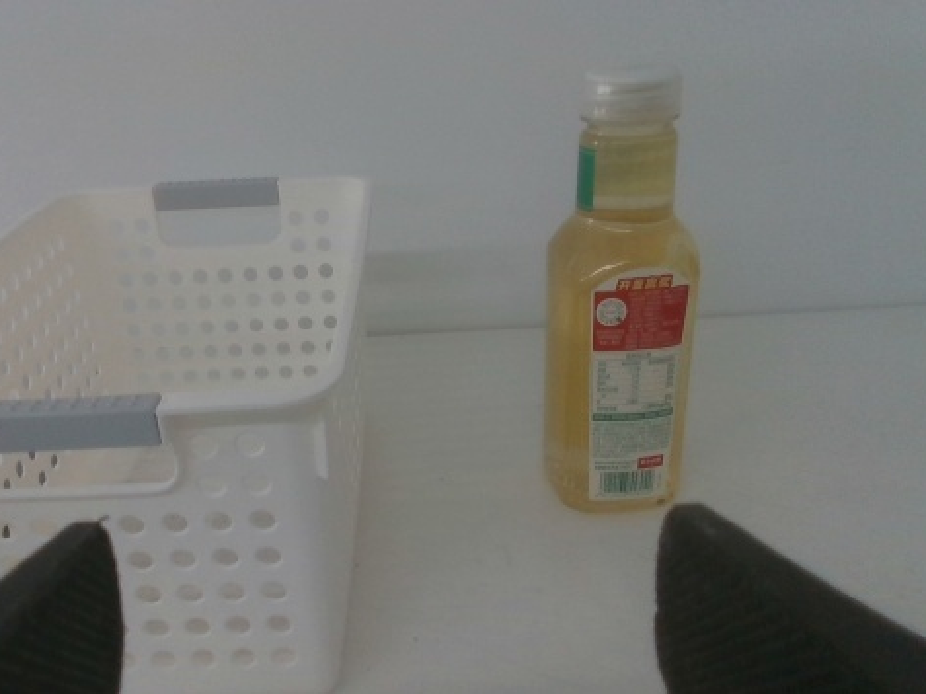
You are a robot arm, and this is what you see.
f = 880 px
Q1. how far do I still have to push forward to be even with the basket at (x=108, y=381)
I need it in centimeters.
A1. 39.6 centimetres in the pointing direction.

Q2. Teleop check — nudging the hand 60 centimetres forward, would it still be short of the bottle at (x=622, y=254)? Yes or no?
A2. no

Q3. What's the lateral misalignment of the basket at (x=108, y=381) relative to the jaws (centimeters)?
A3. Roughly 15.7 centimetres left.

Q4. Relative to my gripper, is the bottle at (x=622, y=254) on the left or the right?
A4. Pretty sure it's right.

